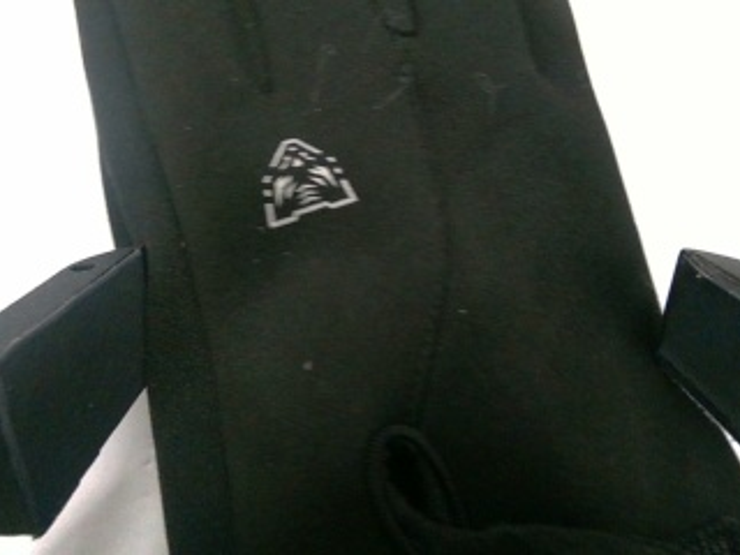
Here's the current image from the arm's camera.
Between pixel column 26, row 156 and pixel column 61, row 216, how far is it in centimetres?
2.8 centimeters
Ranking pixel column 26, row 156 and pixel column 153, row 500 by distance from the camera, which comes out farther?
pixel column 26, row 156
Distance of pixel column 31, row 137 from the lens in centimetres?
11.9 centimeters
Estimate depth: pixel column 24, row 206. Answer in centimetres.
11.4 centimeters
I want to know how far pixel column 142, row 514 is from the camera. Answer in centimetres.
8.4 centimeters
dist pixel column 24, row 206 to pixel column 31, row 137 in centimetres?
1.8 centimeters
